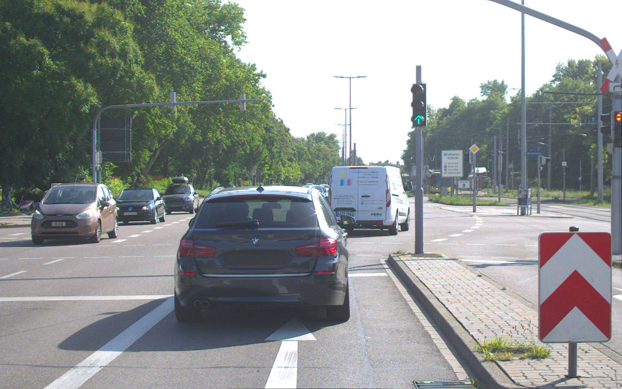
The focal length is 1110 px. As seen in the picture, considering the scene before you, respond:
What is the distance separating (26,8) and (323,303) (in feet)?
158

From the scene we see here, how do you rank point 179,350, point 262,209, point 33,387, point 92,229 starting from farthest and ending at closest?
point 92,229
point 262,209
point 179,350
point 33,387

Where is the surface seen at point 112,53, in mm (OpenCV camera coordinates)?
(-9875, -6835, 55954)

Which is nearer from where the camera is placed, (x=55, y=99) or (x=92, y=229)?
(x=92, y=229)

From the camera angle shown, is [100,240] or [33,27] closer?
[100,240]

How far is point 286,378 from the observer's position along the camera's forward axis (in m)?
8.55

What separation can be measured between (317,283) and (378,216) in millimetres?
19810

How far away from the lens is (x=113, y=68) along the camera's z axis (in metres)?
55.6

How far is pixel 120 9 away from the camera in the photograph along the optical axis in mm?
57942

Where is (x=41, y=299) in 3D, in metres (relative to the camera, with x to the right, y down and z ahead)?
(-3.57, 1.44, 14.80)

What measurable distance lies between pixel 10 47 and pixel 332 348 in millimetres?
46407

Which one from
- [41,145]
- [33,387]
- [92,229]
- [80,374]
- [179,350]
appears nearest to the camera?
[33,387]

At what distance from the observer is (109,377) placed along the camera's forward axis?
8648 mm

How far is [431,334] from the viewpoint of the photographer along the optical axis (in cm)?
1104

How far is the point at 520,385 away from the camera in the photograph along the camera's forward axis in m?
7.69

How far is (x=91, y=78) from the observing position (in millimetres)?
53968

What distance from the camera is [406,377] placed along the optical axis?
28.1 ft

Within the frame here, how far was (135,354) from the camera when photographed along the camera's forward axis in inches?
386

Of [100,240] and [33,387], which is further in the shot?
[100,240]

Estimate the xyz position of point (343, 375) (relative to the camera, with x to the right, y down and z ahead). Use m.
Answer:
(0.27, 1.43, 8.67)

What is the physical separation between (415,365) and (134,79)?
49.6 m

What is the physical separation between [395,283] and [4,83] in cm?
4110

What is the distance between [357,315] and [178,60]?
52.7m
